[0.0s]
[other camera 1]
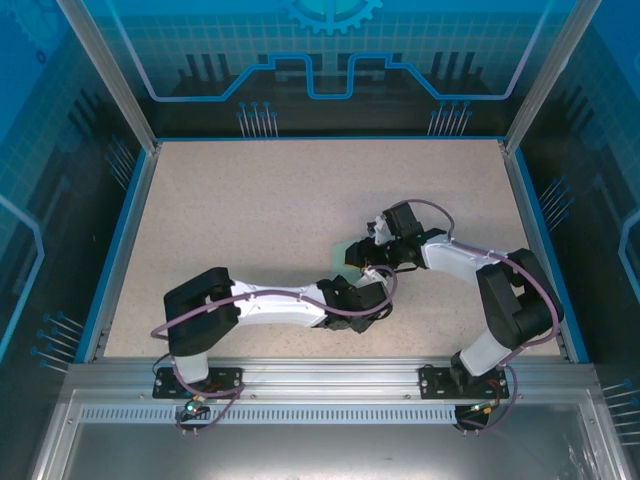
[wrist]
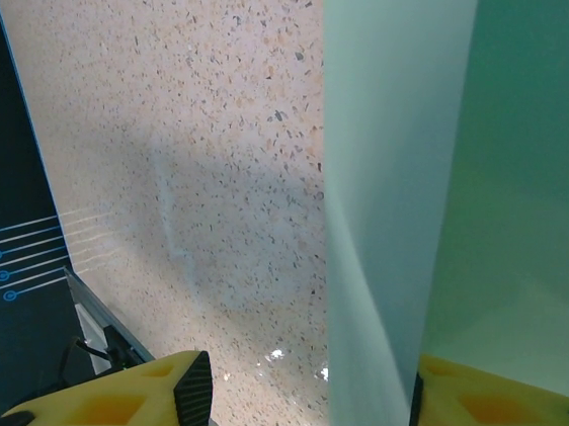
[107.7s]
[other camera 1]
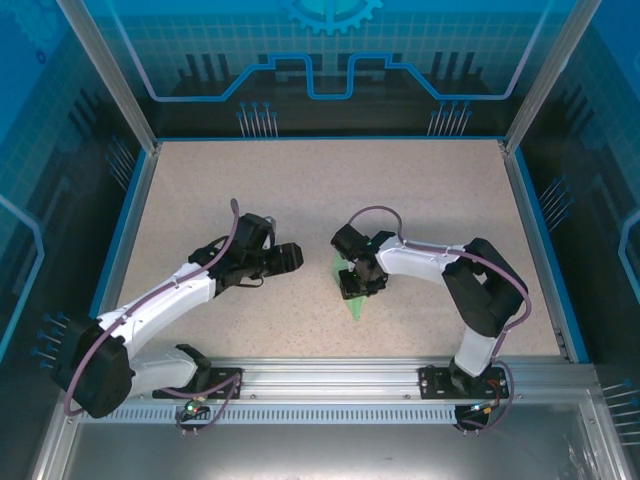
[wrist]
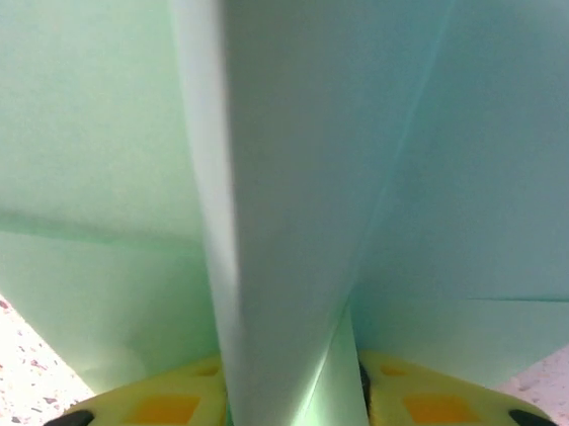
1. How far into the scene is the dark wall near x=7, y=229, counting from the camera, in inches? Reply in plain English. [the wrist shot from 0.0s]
Depth: 24.8 inches.
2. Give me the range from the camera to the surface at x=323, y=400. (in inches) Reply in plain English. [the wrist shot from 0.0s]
The surface at x=323, y=400 sits about 7.9 inches away.
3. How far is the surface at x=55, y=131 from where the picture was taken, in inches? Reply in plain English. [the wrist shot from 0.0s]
About 18.7 inches.
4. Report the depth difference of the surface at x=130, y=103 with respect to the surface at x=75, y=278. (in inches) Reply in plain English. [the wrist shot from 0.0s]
I'd say -13.7 inches.
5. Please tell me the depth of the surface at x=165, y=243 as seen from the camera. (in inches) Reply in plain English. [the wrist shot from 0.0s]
11.9 inches, roughly.
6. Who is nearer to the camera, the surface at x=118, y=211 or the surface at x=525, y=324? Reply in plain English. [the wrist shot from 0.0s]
The surface at x=525, y=324, it seems.
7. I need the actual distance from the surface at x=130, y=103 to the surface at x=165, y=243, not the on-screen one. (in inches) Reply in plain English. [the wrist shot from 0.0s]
It's about 4.1 inches.
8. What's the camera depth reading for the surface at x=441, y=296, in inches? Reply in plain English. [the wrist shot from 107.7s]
The depth is 3.3 inches.
